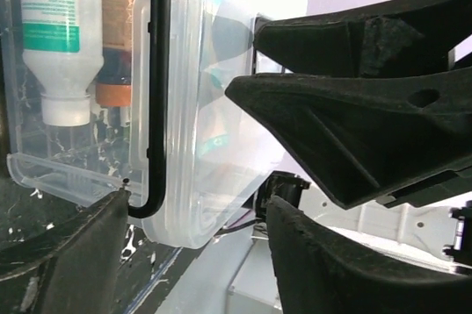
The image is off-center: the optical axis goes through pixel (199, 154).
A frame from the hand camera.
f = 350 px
- Estimate the offset from the camera to the green label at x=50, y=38 in mm, expressed along x forward, y right, z down.
= (187, -82, -64)
- camera frame is x forward, y right, z down. where is the dark handle, in mm?
= (123, -14, -46)
